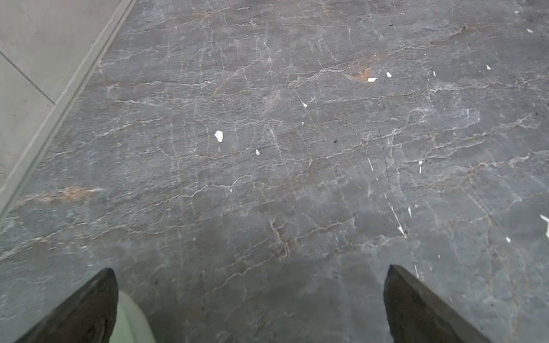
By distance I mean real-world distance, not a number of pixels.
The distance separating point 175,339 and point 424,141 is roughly eight inches.
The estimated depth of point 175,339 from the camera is six inches.
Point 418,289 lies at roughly three inches from the camera.
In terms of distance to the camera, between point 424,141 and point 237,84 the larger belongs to point 237,84.
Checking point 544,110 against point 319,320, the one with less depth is point 319,320.
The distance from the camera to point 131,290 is six inches.
